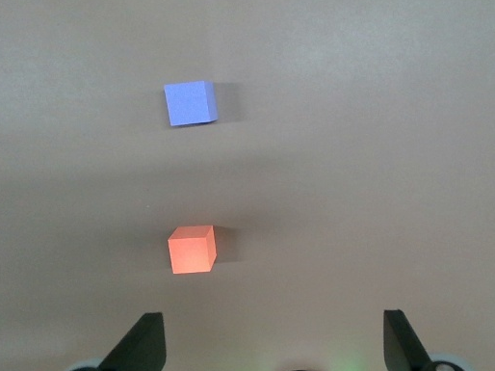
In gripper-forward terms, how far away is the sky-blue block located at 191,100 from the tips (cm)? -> 40.0 cm.
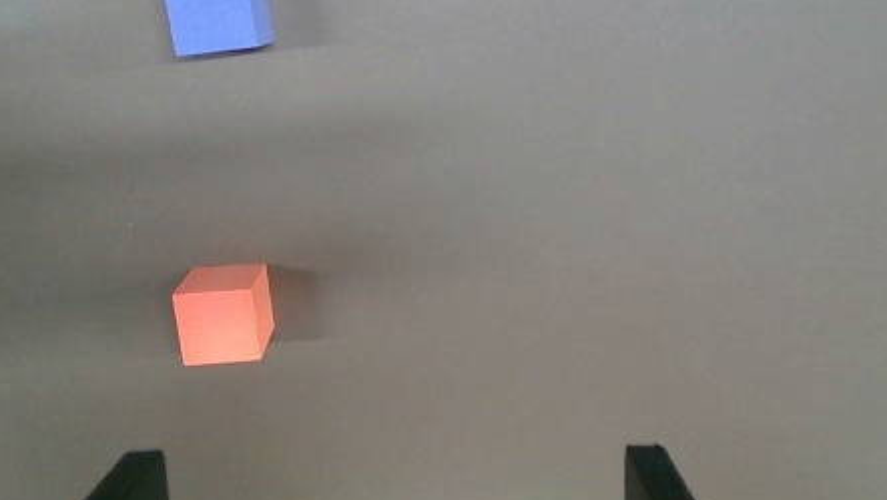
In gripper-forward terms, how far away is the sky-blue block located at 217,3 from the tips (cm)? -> 39.6 cm.
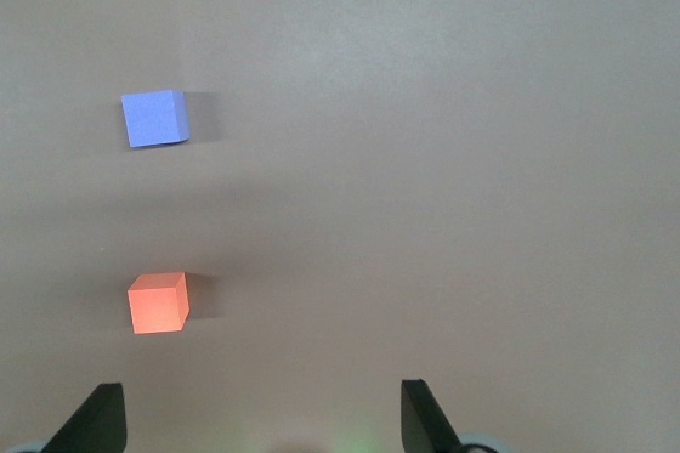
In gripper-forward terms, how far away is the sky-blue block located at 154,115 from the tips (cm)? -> 39.9 cm.
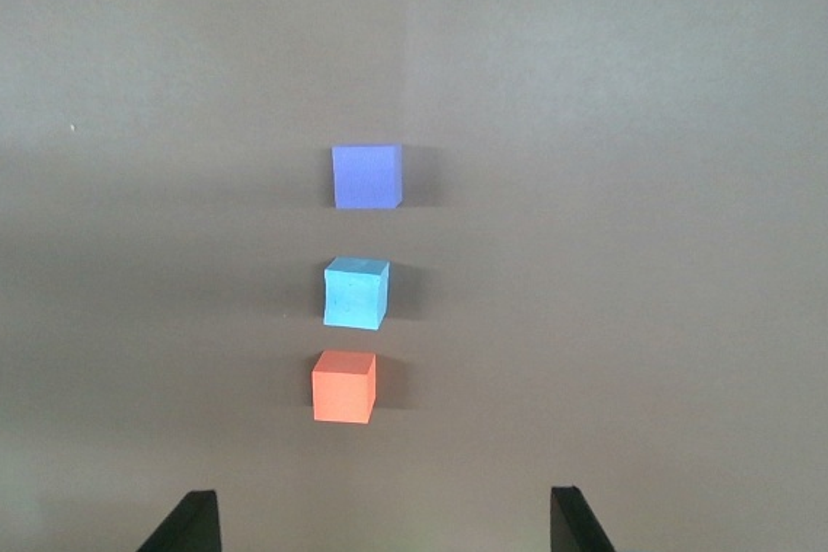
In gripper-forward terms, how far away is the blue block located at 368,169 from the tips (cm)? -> 39.5 cm.
